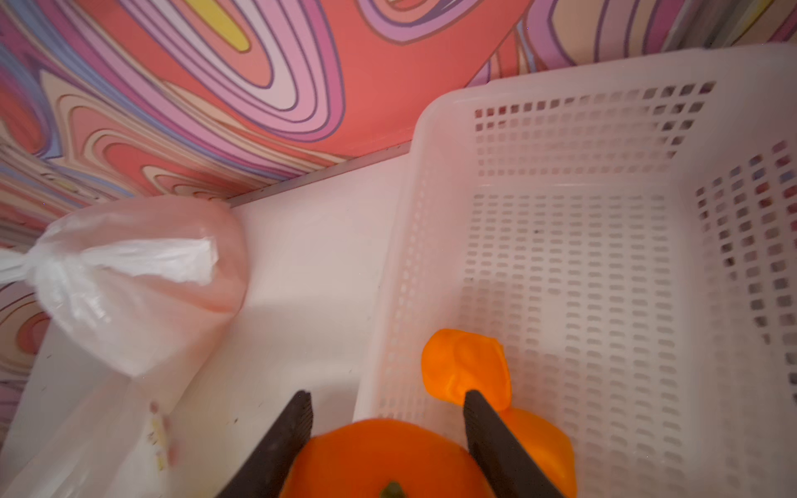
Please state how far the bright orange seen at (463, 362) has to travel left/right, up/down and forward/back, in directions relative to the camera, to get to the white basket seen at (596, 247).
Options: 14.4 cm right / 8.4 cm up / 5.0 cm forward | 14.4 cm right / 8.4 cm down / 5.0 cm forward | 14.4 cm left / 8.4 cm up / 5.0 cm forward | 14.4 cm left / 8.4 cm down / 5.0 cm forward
14.4 cm right / 8.4 cm up / 5.0 cm forward

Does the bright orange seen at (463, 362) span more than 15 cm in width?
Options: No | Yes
No

